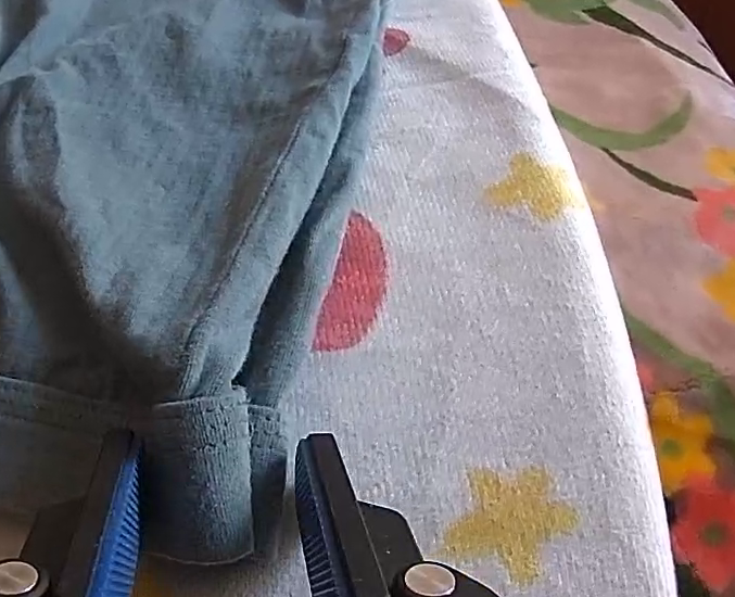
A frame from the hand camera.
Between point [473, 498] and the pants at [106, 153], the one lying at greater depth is the pants at [106, 153].
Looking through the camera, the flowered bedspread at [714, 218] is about 0.510 meters away.
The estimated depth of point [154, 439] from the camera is 0.120 meters.
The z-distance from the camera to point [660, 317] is 0.444 meters.
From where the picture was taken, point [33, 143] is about 0.178 meters away.
